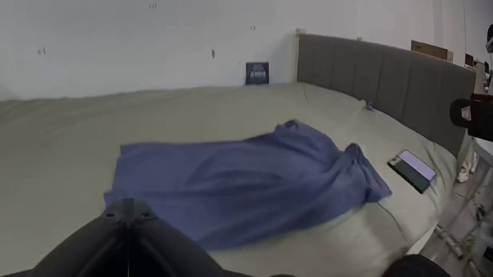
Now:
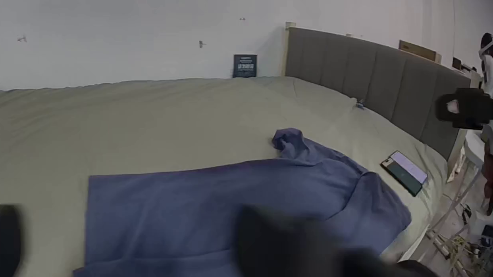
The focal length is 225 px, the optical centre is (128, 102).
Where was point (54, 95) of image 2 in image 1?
[73, 104]
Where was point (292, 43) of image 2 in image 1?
[302, 49]
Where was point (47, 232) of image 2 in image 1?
[67, 221]
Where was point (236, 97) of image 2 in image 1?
[247, 103]
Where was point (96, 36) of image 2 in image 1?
[112, 48]
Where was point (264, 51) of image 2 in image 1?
[275, 58]
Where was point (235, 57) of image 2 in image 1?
[248, 65]
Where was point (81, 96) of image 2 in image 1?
[99, 104]
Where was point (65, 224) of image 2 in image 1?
[84, 215]
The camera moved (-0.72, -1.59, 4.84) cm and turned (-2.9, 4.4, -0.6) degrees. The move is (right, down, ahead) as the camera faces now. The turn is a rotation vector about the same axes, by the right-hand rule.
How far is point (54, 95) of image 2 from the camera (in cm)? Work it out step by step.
In image 1: (73, 104)
Lens distortion: small
Without the rotation = (73, 104) rotated by (2.9, -4.4, 0.6) degrees = (54, 92)
Shift in y = 92 − 95 = -3 px, too small to triangulate
Depth by eye ≈ 96.0 cm
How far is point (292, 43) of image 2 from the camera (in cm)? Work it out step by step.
In image 1: (302, 49)
Lens distortion: too large to triangulate
Depth by eye ≈ 109.5 cm
